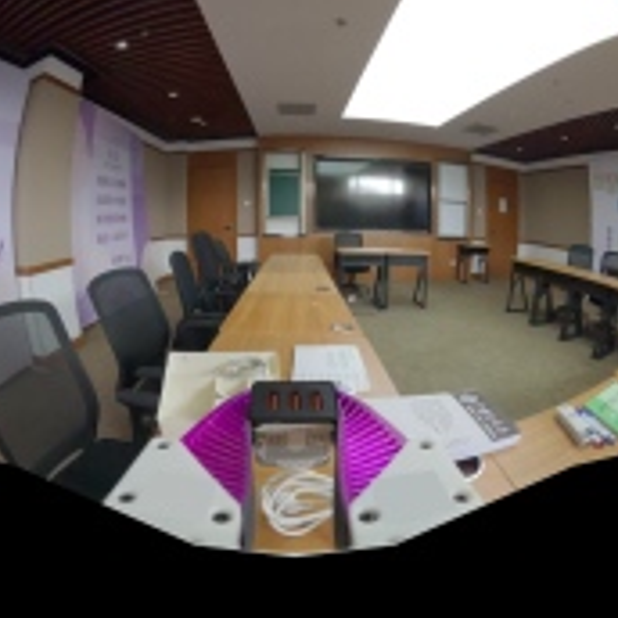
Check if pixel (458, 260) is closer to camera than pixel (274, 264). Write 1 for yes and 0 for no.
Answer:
0
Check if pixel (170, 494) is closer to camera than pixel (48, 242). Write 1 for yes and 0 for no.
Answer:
1
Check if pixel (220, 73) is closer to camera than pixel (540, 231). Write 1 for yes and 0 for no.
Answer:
1
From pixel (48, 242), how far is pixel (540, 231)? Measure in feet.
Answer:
roughly 26.0 feet
